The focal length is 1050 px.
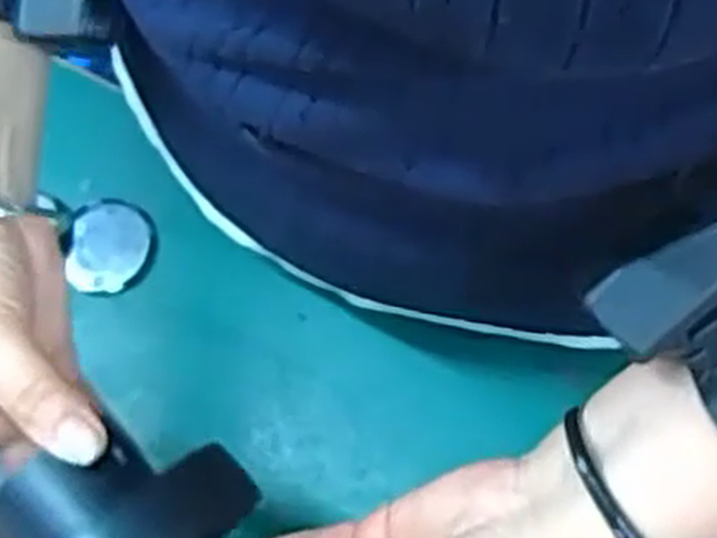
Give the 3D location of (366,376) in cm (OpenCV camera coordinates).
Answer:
(0.6, 5.1, 52.8)

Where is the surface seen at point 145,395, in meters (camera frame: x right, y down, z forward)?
(-0.103, 0.061, 0.544)

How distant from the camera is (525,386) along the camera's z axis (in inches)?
20.14

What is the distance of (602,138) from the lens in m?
0.31

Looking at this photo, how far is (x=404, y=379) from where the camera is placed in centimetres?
52.5

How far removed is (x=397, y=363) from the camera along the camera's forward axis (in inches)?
20.77

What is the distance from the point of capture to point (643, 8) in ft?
0.61

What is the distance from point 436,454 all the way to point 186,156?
0.18 meters

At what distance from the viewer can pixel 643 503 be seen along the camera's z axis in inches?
13.05

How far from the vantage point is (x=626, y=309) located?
315 millimetres

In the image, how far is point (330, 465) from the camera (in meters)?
0.52

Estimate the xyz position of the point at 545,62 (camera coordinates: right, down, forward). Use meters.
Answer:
(0.039, -0.042, 0.209)

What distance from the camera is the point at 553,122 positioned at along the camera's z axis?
30.3cm
